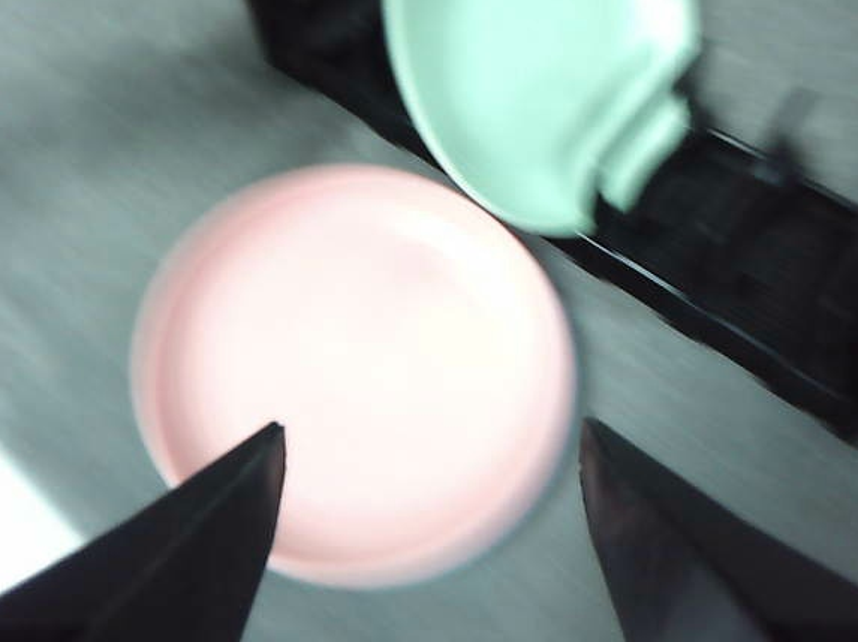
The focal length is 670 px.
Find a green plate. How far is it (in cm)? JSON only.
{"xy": [541, 60], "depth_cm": 36.0}
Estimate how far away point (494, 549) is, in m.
0.312
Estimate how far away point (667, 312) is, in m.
0.351
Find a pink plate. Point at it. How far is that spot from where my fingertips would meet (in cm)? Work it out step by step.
Where the fingertips would meet: at (436, 442), depth ≈ 12.3 cm
Pink plate: at (360, 373), depth ≈ 34.7 cm
Ahead = object depth - fingertip depth = 34.7 - 12.3 = 22.4 cm
Right of the fingertips ≈ -3.8 cm
Down from the fingertips ≈ 1.8 cm
Straight-line distance = sqrt(ahead^2 + right^2 + down^2) = sqrt(22.4^2 + (-3.8)^2 + 1.8^2) = 22.8 cm
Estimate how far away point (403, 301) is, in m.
0.363
